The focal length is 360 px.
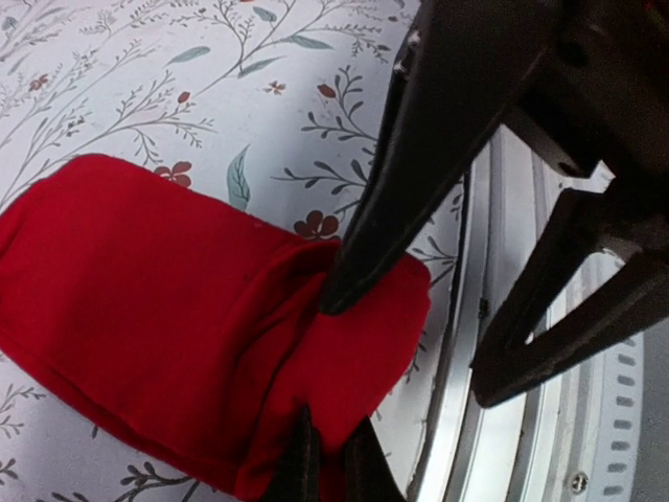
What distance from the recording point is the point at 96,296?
100mm

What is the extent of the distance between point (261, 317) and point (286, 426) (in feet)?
0.12

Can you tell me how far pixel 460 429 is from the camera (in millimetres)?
114

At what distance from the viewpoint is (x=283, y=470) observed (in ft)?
0.21

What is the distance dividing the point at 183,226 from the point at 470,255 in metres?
0.11

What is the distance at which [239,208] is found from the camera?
0.13 meters

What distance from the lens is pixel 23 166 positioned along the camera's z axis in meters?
0.12

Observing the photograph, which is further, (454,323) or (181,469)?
(454,323)

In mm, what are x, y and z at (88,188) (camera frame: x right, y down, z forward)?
(-94, -22, 115)

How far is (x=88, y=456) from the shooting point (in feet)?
0.28

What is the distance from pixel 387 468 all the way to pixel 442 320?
73mm

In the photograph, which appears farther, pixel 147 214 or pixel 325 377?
pixel 147 214

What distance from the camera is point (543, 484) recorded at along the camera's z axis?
4.13 inches

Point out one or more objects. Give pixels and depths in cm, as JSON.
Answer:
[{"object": "tablecloth", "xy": [125, 73], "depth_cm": 15.2}, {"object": "socks", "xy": [157, 314], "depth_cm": 10.3}]

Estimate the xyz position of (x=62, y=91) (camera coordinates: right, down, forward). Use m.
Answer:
(-0.144, -0.083, 0.141)

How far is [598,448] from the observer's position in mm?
113

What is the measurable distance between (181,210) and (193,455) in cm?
8.2

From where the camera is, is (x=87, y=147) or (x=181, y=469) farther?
(x=87, y=147)
